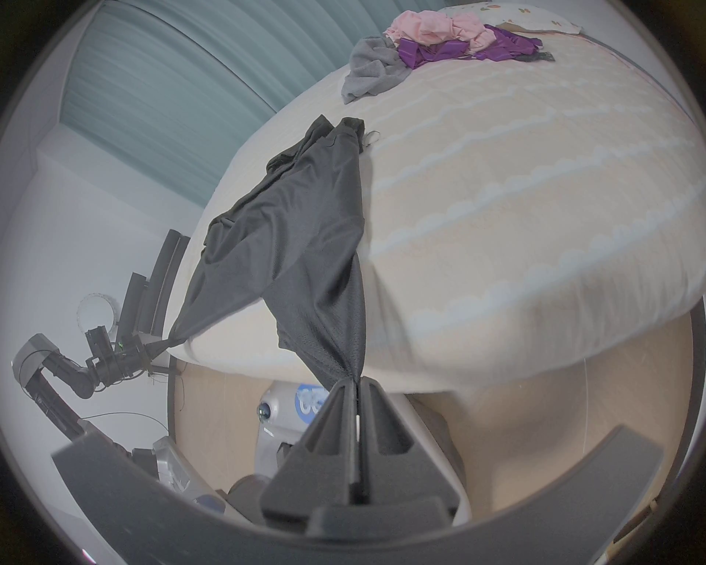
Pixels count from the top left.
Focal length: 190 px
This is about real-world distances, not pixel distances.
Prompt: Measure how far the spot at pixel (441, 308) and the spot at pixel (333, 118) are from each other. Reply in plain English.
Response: Straight-line distance, the spot at pixel (441, 308) to the spot at pixel (333, 118): 44.9 cm.

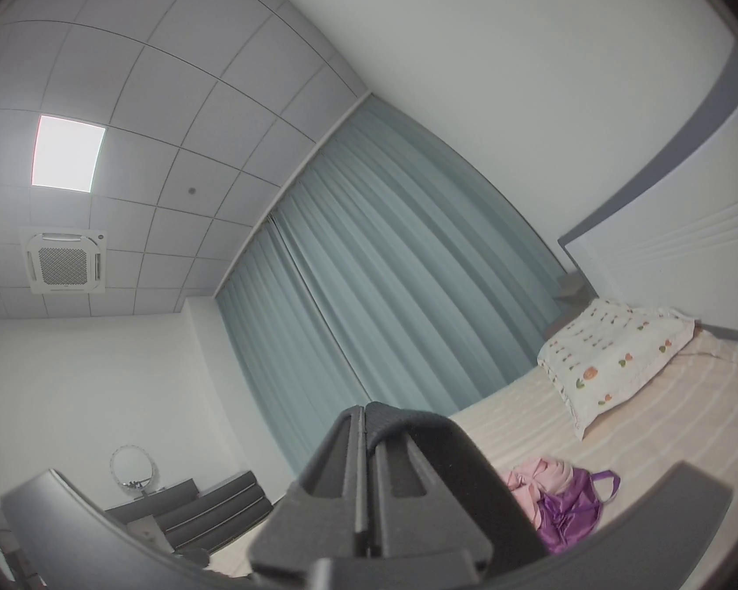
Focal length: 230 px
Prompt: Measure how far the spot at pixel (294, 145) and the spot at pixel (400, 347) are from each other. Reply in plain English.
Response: Straight-line distance, the spot at pixel (294, 145) to the spot at pixel (400, 347): 208.6 cm.

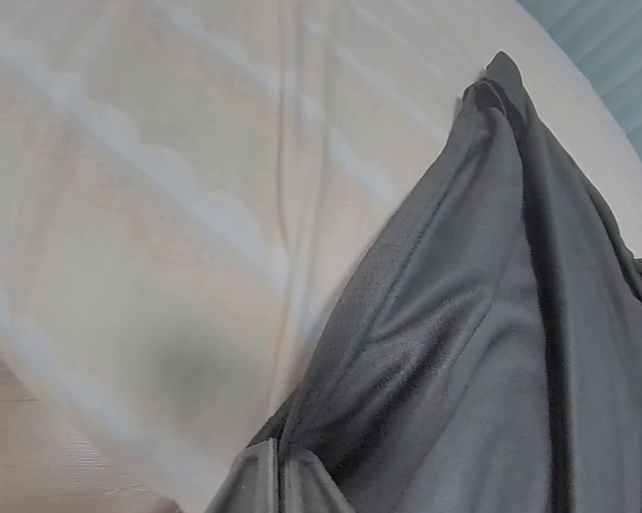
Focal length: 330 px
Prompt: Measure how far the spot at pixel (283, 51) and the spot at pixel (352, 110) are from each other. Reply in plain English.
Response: Straight-line distance, the spot at pixel (283, 51) to the spot at pixel (352, 110): 4.8 cm.

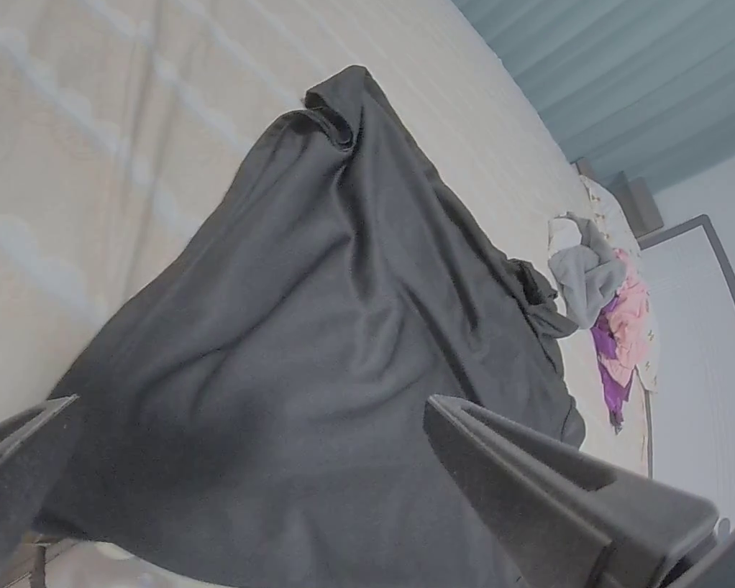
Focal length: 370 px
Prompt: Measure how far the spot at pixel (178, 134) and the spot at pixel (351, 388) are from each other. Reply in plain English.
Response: Straight-line distance, the spot at pixel (178, 134) to the spot at pixel (351, 388): 18.8 cm.

